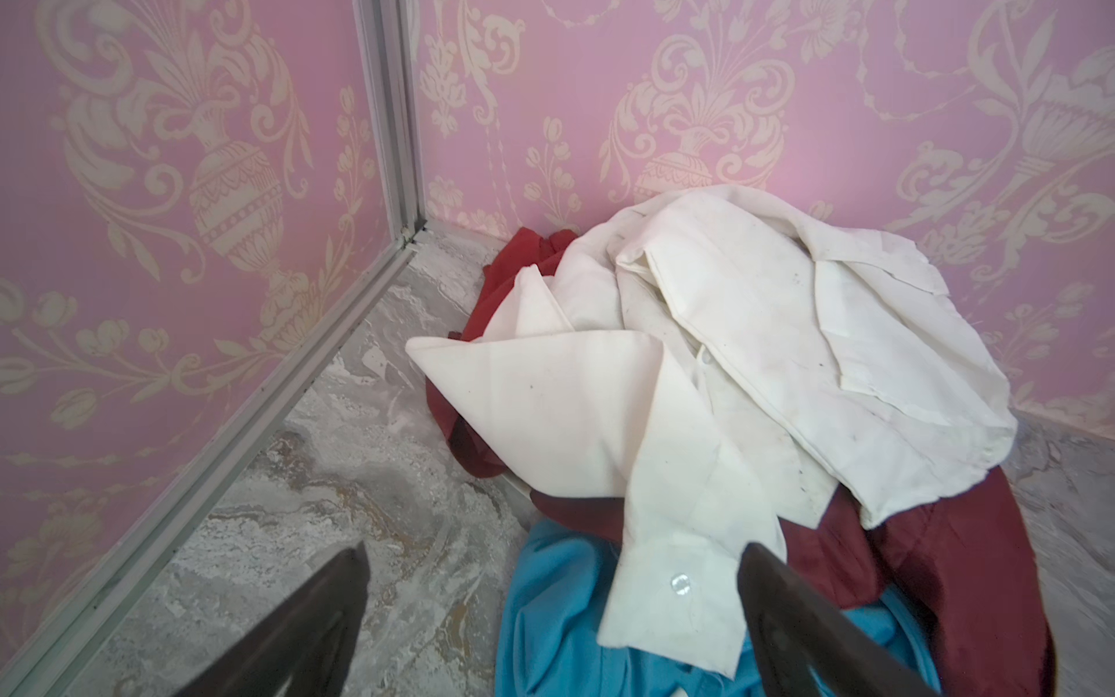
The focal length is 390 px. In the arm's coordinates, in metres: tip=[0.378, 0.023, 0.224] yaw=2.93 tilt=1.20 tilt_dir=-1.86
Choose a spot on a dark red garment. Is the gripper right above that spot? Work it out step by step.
Dark red garment: at (954, 550)
Going straight down, the gripper lands at: (490, 662)
Gap right in the picture ≈ 0.256 m
Gap up in the picture ≈ 0.040 m
Picture right, in the arm's axes = (cos(yaw), sin(yaw)) = (cos(2.93), sin(2.93)) = (-0.978, 0.210)
Picture up, in the arm's axes = (-sin(yaw), cos(yaw)) = (-0.210, -0.978)
Move = gap right × picture right + gap up × picture up = 0.256 × (-0.978, 0.210) + 0.040 × (-0.210, -0.978) = (-0.259, 0.015) m
New position = tip + move = (0.378, 0.023) + (-0.259, 0.015) = (0.119, 0.038) m
Distance to move = √((-0.259)² + 0.015²) = 0.259 m
Lined up (within 0.02 m)? 0.259 ≥ 0.02, so no
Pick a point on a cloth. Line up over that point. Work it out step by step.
Cloth: at (761, 342)
Going straight down, the gripper lands at: (490, 662)
Gap right in the picture ≈ 0.165 m
Gap up in the picture ≈ 0.157 m
Picture right, in the arm's axes = (cos(yaw), sin(yaw)) = (cos(2.93), sin(2.93)) = (-0.978, 0.210)
Picture up, in the arm's axes = (-sin(yaw), cos(yaw)) = (-0.210, -0.978)
Move = gap right × picture right + gap up × picture up = 0.165 × (-0.978, 0.210) + 0.157 × (-0.210, -0.978) = (-0.194, -0.119) m
New position = tip + move = (0.378, 0.023) + (-0.194, -0.119) = (0.184, -0.096) m
Distance to move = √((-0.194)² + (-0.119)²) = 0.228 m
Lined up before the move (within 0.02 m)? 0.228 ≥ 0.02, so no
